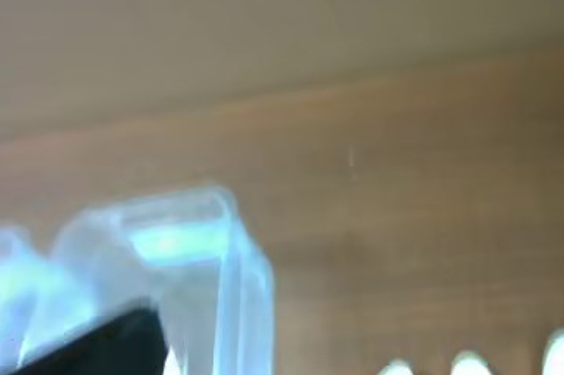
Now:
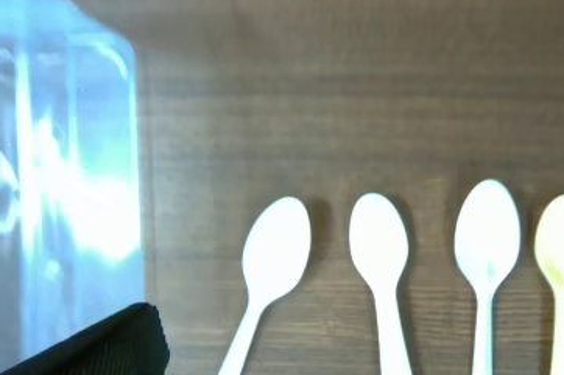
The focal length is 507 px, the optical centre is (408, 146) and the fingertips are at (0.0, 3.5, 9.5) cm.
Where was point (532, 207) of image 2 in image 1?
out of view
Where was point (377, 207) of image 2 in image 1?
[473, 374]
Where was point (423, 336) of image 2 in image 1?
out of view
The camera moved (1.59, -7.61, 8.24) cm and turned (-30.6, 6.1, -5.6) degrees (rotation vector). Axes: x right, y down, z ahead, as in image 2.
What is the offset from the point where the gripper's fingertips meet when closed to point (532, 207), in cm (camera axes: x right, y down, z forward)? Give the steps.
Match in image 1: out of view, so can't triangulate
Depth ≈ 30.2 cm
Right of the camera = (x − centre x) × depth / focal length = (532 − 408) × 30.2 / 507 = 7.4 cm
Down from the camera = (y − centre y) × depth / focal length = (207 − 146) × 30.2 / 507 = 3.6 cm
From the fingertips = (right, down, depth) − fingertips = (7.4, 3.6, 30.2) − (0.0, 3.5, 9.5) = (7.4, 0.1, 20.7) cm
Would closing now pinch that exact spot? no
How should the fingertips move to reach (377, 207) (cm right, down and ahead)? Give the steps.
Match in image 1: (473, 374)
Lens distortion: small
With the camera's turn undone = (473, 374) rotated by (30.6, -6.1, 5.6) degrees = (407, 91)
Parallax in y = 91 − 207 = -116 px
Pixels from centre = 91 − 146 = -55 px
Depth = (focal length × move down − pixels from centre × move ahead) / parallax = (507 × (-7.61) − (-55) × 8.24) / (-116) = (-3858.27 − (-453.2)) / (-116) = -3405.07 / (-116) = 29.4 cm
Right of the camera = (x − centre x) × depth / focal length = (377 − 408) × 29.4 / 507 = -1.8 cm
Down from the camera = (y − centre y) × depth / focal length = (207 − 146) × 29.4 / 507 = 3.5 cm
From the fingertips = (right, down, depth) − fingertips = (-1.8, 3.5, 29.4) − (0.0, 3.5, 9.5) = (-1.8, 0.0, 19.9) cm
Would closing now pinch that exact spot? no
